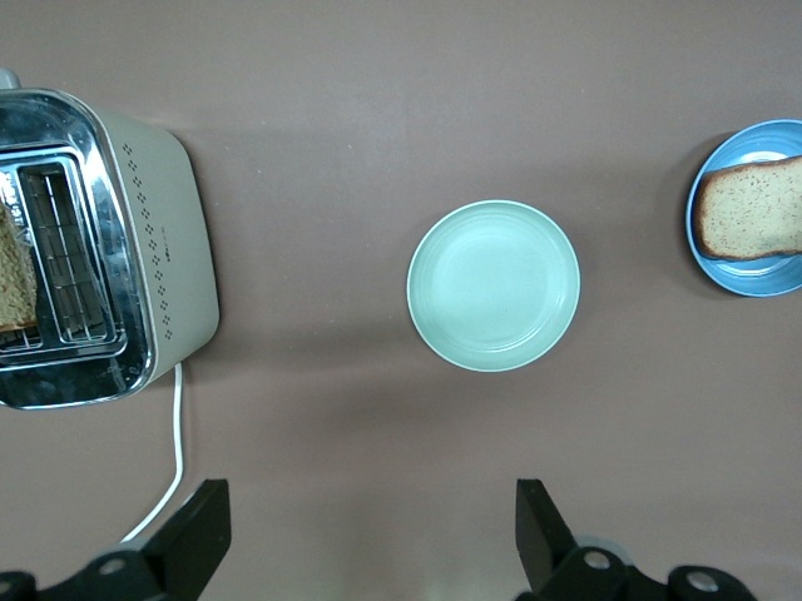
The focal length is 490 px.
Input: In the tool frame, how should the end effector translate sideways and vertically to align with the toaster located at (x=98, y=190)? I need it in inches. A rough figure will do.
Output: 9 inches left; 5 inches up
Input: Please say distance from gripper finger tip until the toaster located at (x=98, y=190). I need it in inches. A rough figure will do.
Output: 13 inches
